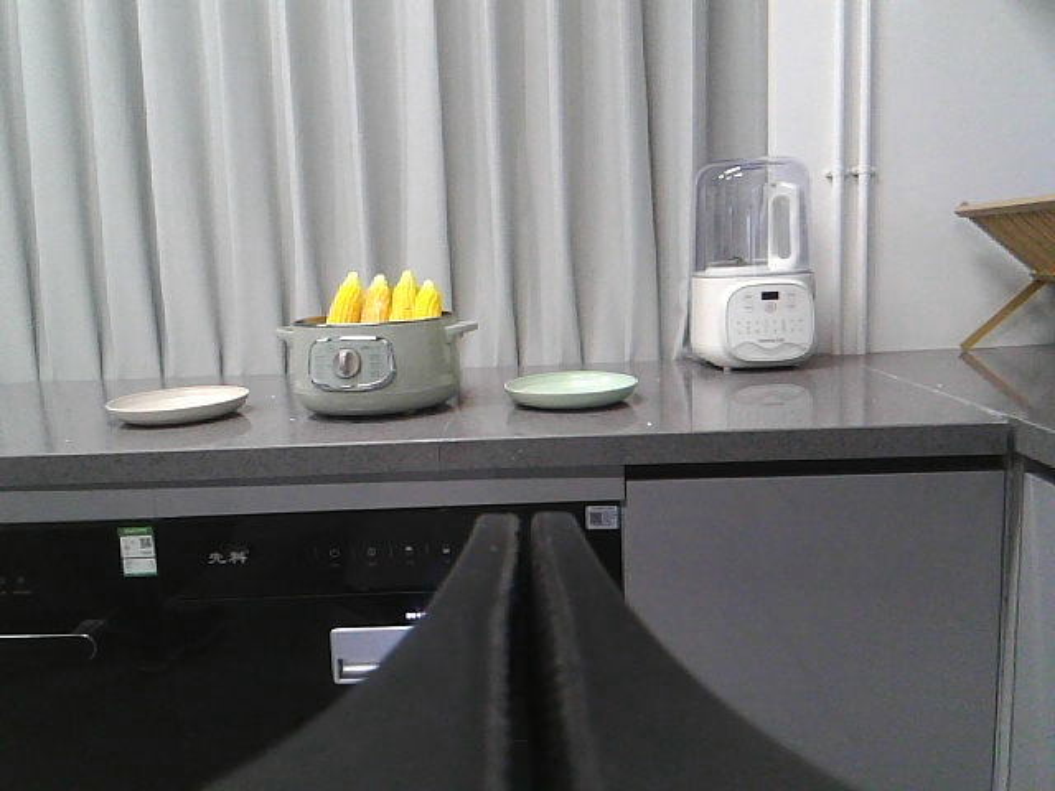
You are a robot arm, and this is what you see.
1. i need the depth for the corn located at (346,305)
It's 49.4 in away.
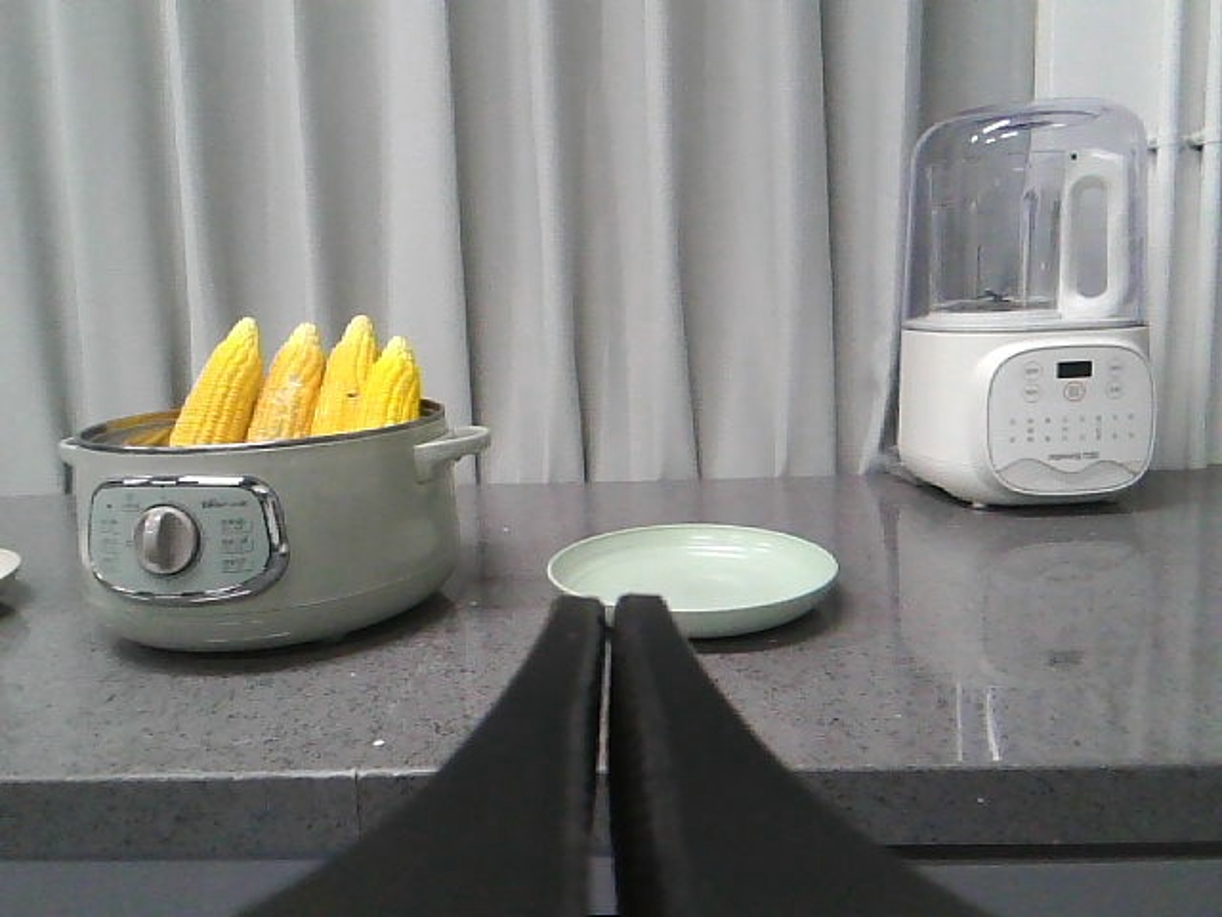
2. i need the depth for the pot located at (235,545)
It's 21.4 in away.
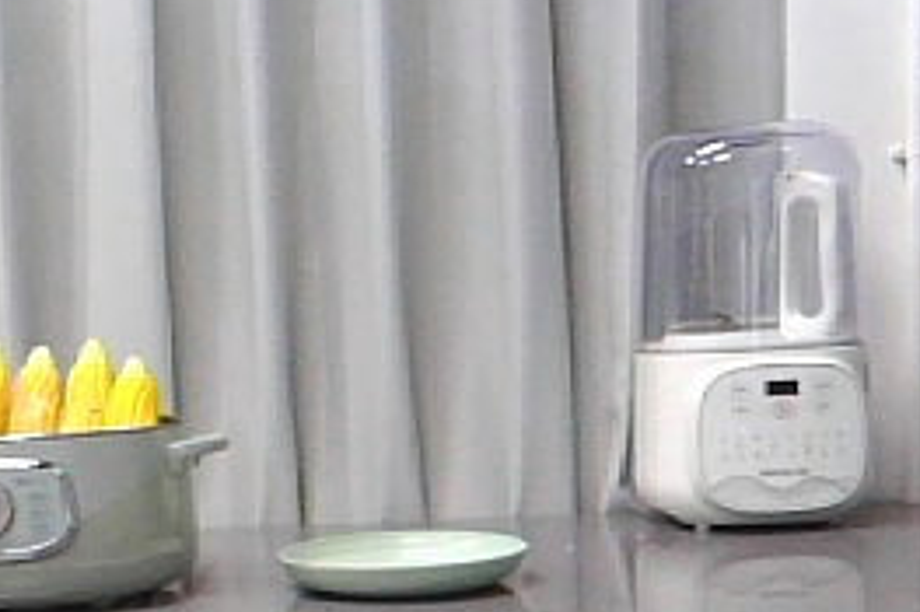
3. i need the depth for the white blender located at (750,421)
It's 60.7 in away.
